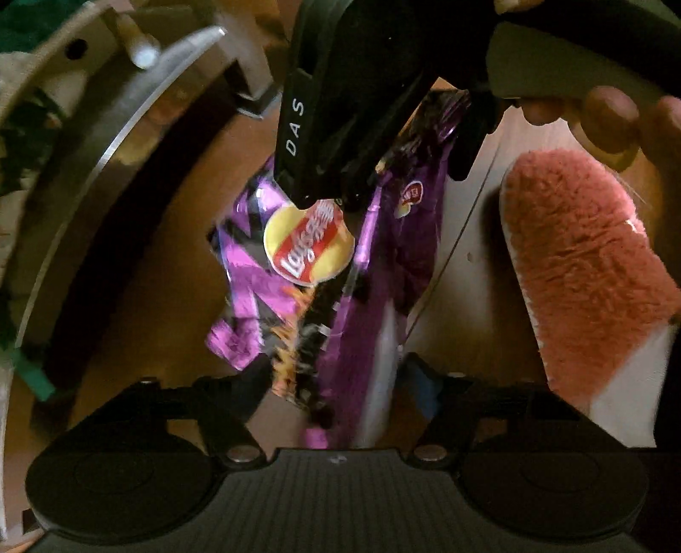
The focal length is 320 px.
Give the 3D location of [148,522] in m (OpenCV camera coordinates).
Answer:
(-0.032, 0.041, 0.036)

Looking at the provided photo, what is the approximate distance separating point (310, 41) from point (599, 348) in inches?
8.76

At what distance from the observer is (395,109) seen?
0.314 ft

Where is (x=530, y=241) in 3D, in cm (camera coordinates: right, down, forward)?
(13.4, -2.9, 19.3)

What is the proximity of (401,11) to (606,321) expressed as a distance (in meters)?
0.199

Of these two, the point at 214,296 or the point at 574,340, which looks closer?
the point at 574,340

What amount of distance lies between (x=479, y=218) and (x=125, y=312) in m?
0.305

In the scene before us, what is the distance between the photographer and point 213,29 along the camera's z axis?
15.8 centimetres

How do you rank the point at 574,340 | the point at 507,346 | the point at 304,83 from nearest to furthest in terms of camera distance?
1. the point at 304,83
2. the point at 574,340
3. the point at 507,346

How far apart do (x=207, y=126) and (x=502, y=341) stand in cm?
31.4

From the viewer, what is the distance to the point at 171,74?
0.155m

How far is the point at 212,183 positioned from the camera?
250mm

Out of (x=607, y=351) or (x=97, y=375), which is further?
(x=97, y=375)

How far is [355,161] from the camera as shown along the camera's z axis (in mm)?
106

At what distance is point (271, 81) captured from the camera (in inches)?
9.38

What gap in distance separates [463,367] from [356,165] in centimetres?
16.9

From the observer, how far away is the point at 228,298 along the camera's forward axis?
0.738 feet

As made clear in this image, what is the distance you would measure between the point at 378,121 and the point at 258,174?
0.479 ft

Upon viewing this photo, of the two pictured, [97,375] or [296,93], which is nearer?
[296,93]

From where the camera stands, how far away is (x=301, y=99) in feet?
0.258

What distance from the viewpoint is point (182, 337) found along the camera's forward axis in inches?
8.90

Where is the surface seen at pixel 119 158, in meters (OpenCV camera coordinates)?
(-0.133, -0.076, 0.151)

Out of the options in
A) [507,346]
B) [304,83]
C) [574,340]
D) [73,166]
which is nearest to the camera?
[304,83]
